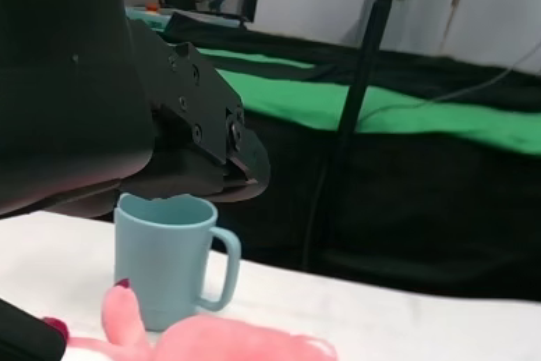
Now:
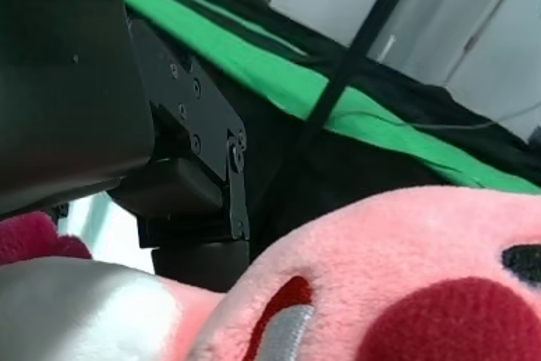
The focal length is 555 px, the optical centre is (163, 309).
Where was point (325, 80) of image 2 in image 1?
[346, 88]
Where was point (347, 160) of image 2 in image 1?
[384, 152]
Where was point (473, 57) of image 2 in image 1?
[463, 10]
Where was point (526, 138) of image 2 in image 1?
out of view
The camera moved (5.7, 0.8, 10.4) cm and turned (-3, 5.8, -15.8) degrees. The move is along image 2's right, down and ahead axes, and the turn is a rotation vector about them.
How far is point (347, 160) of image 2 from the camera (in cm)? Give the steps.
Match in image 1: (384, 152)
Lens distortion: small
Corrected for the turn = (384, 152) rotated by (3, -5.8, 15.8) degrees = (361, 184)
Disparity in y = 184 - 160 = 24 px
Pixels from centre = 184 - 309 = -125 px
Depth = (focal length * move down - pixels from centre * move ahead) / disparity = (555 * 0.8 - (-125) * 10.4) / 24 = (444 - (-1300)) / 24 = 1744 / 24 = 72.7 cm
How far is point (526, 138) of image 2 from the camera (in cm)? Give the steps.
Match in image 1: out of view, so can't triangulate
Depth: about 109.9 cm
